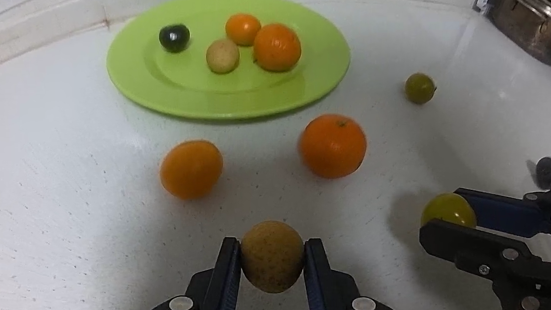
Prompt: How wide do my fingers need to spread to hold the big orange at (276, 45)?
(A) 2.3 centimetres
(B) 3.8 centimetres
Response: B

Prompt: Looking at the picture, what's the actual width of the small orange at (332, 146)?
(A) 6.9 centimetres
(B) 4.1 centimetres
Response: B

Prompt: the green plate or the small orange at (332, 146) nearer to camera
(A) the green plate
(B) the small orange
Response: B

